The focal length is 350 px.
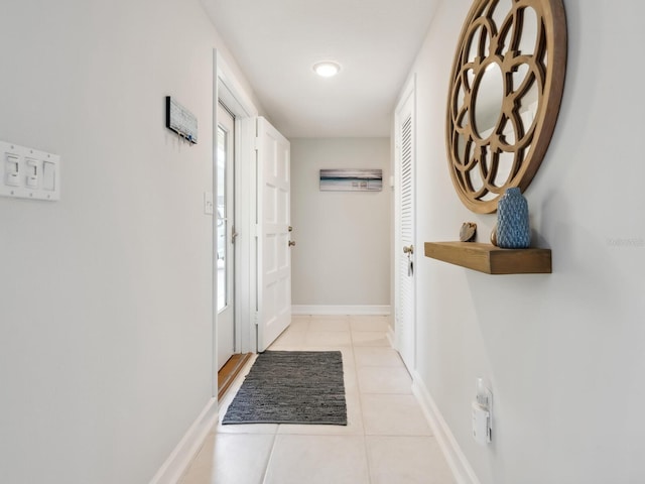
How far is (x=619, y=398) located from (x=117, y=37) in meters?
1.63

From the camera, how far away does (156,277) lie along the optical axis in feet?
4.58

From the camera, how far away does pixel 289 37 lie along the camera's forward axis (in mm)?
2156

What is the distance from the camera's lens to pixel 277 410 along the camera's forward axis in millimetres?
2070

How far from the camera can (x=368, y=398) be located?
2.22m

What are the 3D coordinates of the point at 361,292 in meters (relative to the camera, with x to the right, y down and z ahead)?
(0.50, 0.66, 4.48)

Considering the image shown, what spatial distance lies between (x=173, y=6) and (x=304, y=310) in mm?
3538

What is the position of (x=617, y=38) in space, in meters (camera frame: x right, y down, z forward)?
(0.56, -0.39, 0.66)

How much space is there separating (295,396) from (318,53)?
2.28 metres

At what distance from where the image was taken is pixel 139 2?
1260mm

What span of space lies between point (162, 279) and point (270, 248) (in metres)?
1.81

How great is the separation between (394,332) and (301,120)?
2403 mm

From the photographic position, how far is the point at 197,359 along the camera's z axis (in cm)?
179

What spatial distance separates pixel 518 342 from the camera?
1.02 m

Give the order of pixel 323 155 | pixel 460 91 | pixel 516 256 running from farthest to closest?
pixel 323 155 > pixel 460 91 > pixel 516 256

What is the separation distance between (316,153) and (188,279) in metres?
3.11

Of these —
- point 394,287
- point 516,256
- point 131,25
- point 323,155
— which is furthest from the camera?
point 323,155

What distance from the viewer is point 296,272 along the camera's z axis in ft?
14.8

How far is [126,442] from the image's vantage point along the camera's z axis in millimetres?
1165

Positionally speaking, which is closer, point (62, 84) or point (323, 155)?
point (62, 84)

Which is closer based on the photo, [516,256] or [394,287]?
[516,256]

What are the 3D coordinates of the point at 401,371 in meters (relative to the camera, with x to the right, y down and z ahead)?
(0.60, 0.98, 2.62)

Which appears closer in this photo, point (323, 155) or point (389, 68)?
point (389, 68)
